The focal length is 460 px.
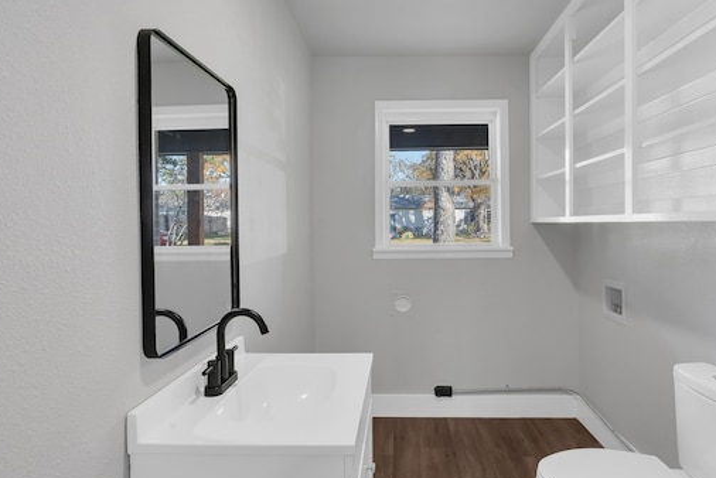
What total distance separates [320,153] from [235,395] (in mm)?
2067

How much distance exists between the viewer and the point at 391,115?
321 cm

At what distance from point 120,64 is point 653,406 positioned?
2.53 m

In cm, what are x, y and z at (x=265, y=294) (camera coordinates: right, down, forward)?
(-41, 25, 209)

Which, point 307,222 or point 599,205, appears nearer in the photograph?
point 599,205

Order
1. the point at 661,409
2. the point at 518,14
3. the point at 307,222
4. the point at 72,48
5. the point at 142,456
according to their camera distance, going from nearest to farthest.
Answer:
the point at 72,48
the point at 142,456
the point at 661,409
the point at 518,14
the point at 307,222

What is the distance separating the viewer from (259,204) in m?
2.02

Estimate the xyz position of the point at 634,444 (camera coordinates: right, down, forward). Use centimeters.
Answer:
(144, 107, 231)

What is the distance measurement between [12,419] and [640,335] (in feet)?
8.11

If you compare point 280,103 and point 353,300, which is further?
point 353,300

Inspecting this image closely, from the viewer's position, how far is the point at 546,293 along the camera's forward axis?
122 inches

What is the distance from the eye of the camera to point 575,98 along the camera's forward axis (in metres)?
2.44

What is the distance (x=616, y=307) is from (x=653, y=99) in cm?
129

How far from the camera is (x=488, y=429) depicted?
9.70 ft

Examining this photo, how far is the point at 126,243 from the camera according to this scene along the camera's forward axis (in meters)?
1.08

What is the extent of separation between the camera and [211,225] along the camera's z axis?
58.5 inches

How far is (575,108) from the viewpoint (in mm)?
2395

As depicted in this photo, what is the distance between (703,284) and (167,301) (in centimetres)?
194

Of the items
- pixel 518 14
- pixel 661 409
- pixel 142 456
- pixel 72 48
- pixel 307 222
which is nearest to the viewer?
pixel 72 48

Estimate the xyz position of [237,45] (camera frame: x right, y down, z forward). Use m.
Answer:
(-0.45, -0.72, 1.74)

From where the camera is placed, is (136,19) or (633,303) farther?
(633,303)

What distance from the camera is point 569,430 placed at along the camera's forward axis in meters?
2.89

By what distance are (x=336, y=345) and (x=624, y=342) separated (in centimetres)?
180
